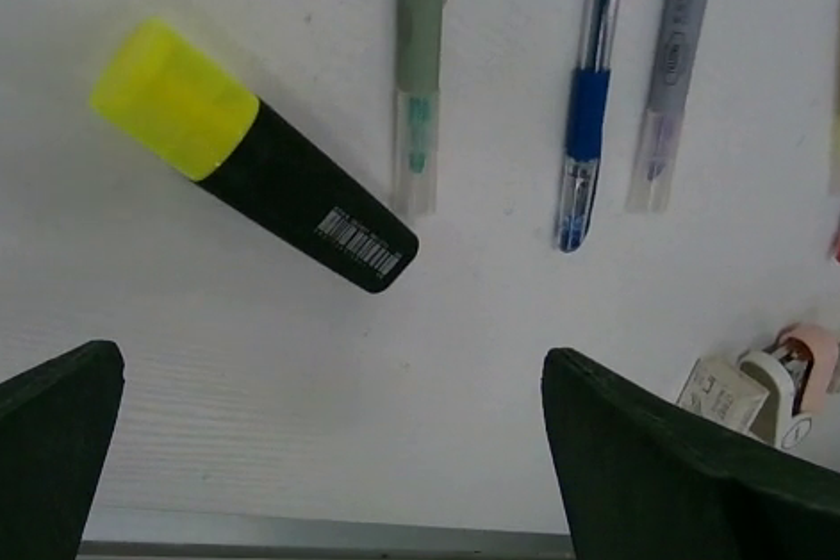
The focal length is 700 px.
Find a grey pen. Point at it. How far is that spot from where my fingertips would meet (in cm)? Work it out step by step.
Where the fingertips would meet: at (327, 356), depth ≈ 14.9 cm
Grey pen: at (416, 6), depth ≈ 18.0 cm
Forward = object depth - fingertip depth = 18.0 - 14.9 = 3.1 cm
Right of the fingertips ≈ 2.2 cm
Down from the fingertips ≈ -8.7 cm
Total distance = sqrt(forward^2 + right^2 + down^2) = sqrt(3.1^2 + 2.2^2 + (-8.7)^2) = 9.5 cm
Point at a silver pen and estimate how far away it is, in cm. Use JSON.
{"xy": [678, 32], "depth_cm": 21.9}
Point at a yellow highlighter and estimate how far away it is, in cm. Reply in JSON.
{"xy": [248, 156], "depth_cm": 17.2}
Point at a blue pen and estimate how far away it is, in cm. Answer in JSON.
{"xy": [594, 52], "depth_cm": 21.2}
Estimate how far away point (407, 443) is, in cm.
27.8
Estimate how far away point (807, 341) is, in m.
0.337
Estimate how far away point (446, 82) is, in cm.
20.2
